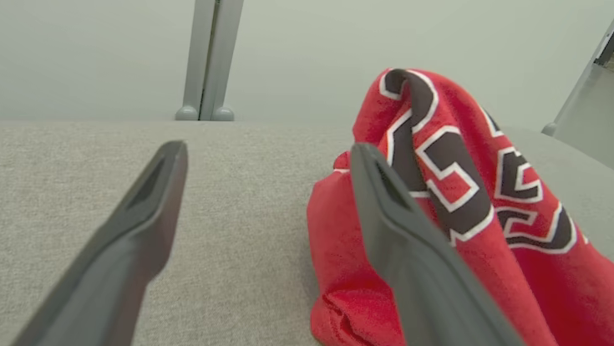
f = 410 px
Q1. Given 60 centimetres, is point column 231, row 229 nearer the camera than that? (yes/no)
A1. Yes

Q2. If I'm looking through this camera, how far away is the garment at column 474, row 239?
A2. I'd say 18.2 centimetres.

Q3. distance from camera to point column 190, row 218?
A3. It's about 27.7 centimetres away.

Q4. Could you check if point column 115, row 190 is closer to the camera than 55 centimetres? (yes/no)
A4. Yes

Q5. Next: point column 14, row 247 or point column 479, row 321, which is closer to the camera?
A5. Point column 479, row 321 is nearer.

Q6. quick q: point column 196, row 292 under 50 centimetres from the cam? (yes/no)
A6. Yes

